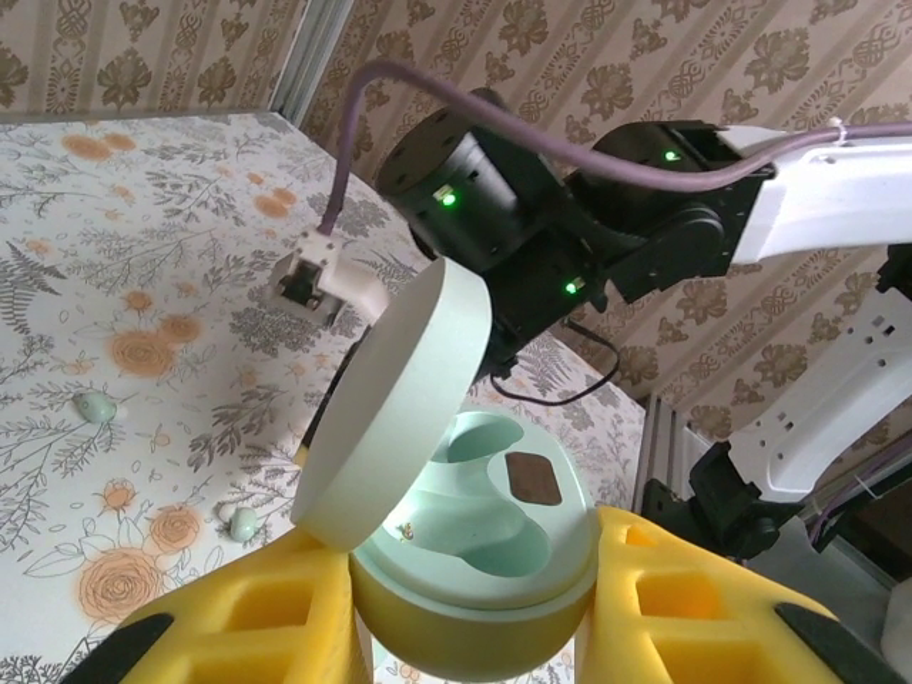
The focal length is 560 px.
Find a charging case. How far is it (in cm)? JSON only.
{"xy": [460, 512], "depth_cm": 8.4}
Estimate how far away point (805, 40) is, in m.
0.63
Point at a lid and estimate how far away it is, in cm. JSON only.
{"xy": [406, 381], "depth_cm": 6.8}
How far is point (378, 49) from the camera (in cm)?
80.7
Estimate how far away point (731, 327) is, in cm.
77.3
